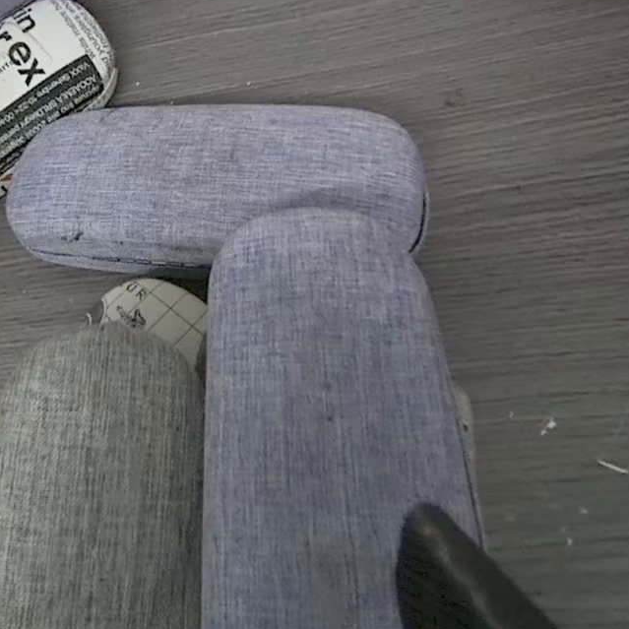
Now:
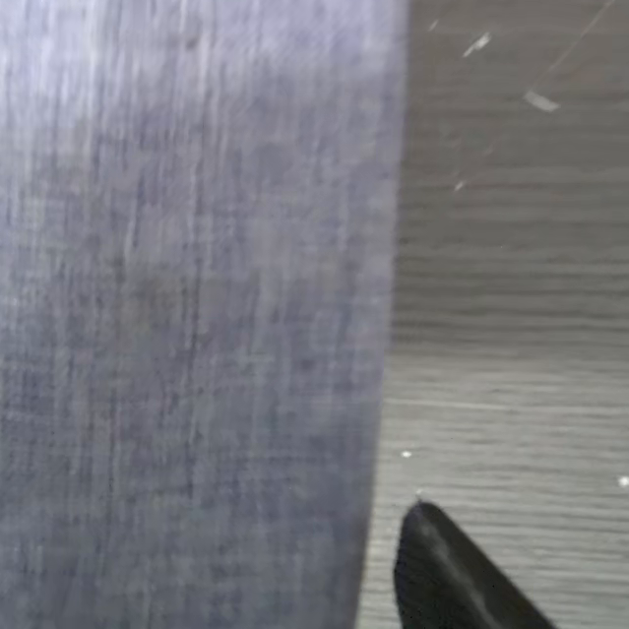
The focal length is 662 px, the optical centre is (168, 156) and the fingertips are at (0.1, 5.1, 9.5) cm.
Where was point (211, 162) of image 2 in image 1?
[351, 484]
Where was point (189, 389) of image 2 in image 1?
out of view
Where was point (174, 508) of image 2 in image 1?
out of view
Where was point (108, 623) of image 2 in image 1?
out of view
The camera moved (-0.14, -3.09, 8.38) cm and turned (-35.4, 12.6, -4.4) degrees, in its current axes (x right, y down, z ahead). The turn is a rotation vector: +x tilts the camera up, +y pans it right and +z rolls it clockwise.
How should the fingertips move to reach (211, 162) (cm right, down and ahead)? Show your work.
In image 1: (351, 484)
Lens distortion: small, but non-square pixels can throw off triangulation
Depth ≈ 8.1 cm
Right of the camera = (x - centre x) · depth / focal length = (211 - 168) · 8.1 / 662 = 0.5 cm
Down from the camera = (y - centre y) · depth / focal length = (162 - 156) · 8.1 / 662 = 0.1 cm
From the fingertips = (right, down, depth) - fingertips = (0.5, 0.1, 8.1) - (0.1, 5.1, 9.5) = (0.4, -5.0, -1.4) cm
Between the fingers? no
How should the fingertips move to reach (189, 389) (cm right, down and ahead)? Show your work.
In image 1: out of view, so can't triangulate
Depth ≈ 8.1 cm
Right of the camera ≈ 0.3 cm
Down from the camera ≈ 2.7 cm
From the fingertips = (right, down, depth) - fingertips = (0.3, 2.7, 8.1) - (0.1, 5.1, 9.5) = (0.2, -2.4, -1.4) cm
Between the fingers? no
